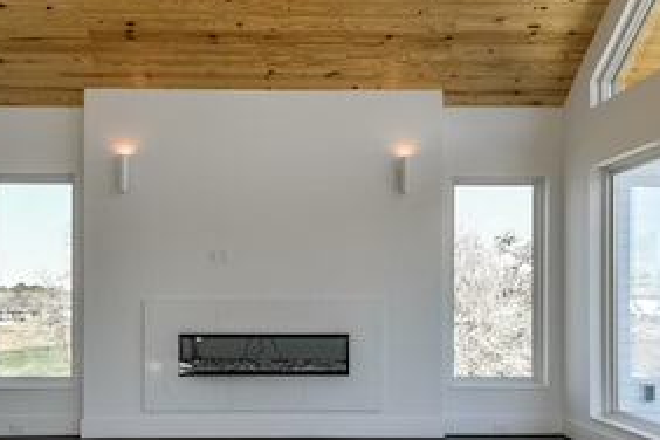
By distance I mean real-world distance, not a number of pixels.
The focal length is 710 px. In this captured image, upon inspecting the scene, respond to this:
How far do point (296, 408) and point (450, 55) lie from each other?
10.6 feet

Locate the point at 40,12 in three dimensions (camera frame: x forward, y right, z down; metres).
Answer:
(5.49, -2.24, -1.58)

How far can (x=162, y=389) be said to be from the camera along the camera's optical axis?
590cm

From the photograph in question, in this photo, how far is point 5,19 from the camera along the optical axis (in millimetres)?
5517

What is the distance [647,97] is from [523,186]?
1.62 m

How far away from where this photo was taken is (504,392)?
6348mm

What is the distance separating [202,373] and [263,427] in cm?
70

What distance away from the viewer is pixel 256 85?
629 centimetres

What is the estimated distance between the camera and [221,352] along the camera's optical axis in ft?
19.8

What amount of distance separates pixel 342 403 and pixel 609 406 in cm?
216

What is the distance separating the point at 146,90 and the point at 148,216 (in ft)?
3.60

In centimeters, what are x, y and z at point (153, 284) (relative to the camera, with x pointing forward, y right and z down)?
(603, -155, 57)

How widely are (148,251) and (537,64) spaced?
3661mm

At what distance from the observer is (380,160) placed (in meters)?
6.35

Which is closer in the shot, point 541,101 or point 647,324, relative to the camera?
point 647,324

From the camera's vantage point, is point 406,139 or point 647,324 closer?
point 647,324

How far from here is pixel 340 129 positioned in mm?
6348

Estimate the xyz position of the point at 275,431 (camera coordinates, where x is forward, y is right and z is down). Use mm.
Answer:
(5932, -485, 1839)

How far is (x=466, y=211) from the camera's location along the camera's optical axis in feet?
21.8

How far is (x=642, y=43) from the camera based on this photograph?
223 inches
